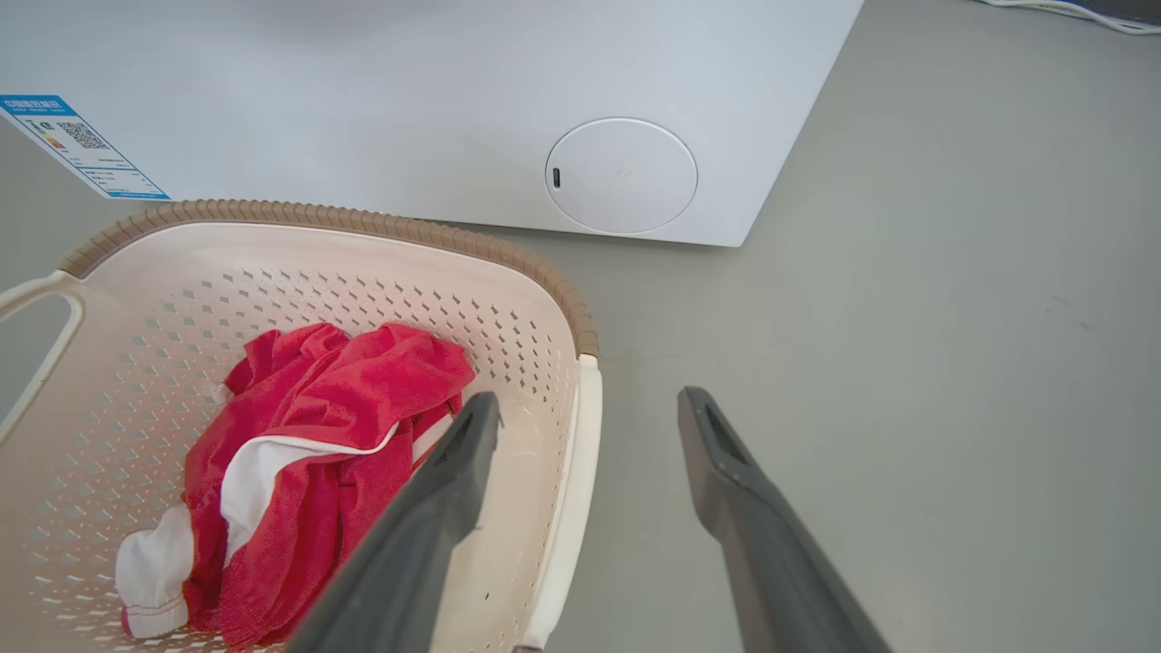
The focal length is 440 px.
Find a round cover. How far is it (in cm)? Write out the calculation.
Position in the image: (621, 175)
Endpoints: (546, 175), (697, 175)
Apparent span = 697 - 546 = 151 px
Actual span ~ 10.0 cm
Distance = focal length * actual span / apparent span = 440 * 10.0 / 151 = 29.1 cm
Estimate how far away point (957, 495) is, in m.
0.315
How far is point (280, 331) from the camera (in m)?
0.278
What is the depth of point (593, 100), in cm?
24.1
